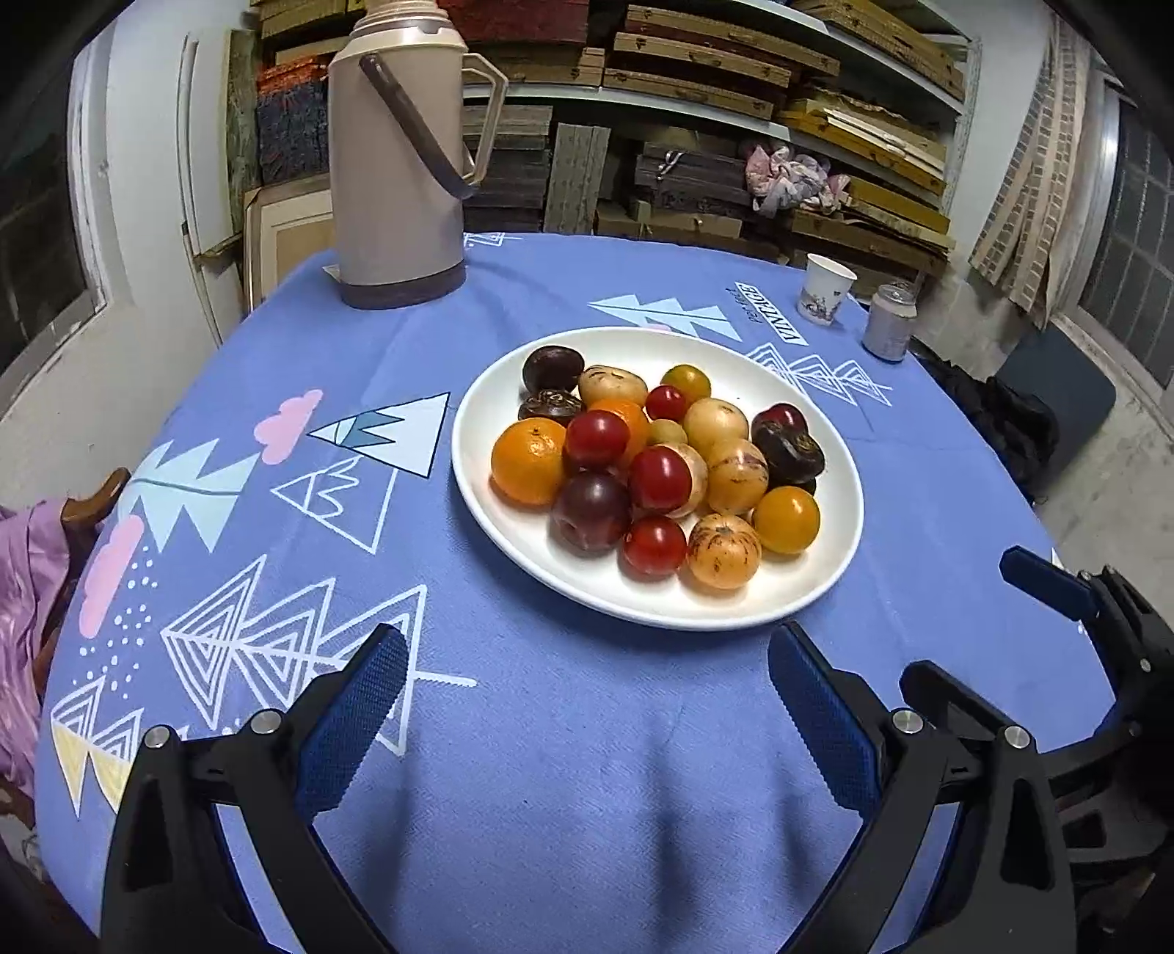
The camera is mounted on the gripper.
### If a robot asked for the leftmost of the dark purple tomato seen at (593,505) and the beige thermos jug seen at (401,180) picked the dark purple tomato seen at (593,505), did it make a mistake?
Yes

### In the camera's view, should the gripper head left or right to get from the paper cup seen at (825,286) to the beige thermos jug seen at (401,180)?
Left

### After mirroring the image left-to-right, which would appear higher, the dark purple tomato seen at (593,505) or the beige thermos jug seen at (401,180)?
The beige thermos jug

### If the paper cup seen at (825,286) is towed to the left on screen, is it being pulled toward the dark purple tomato seen at (593,505)?
Yes

### Suppose a leash fixed at the camera lets a toy go as far as the paper cup seen at (825,286) at most. Could the toy get to the dark purple tomato seen at (593,505)?
Yes

### After turning the picture upside down, would the dark purple tomato seen at (593,505) end up nearer the top edge than the beige thermos jug seen at (401,180)?
Yes

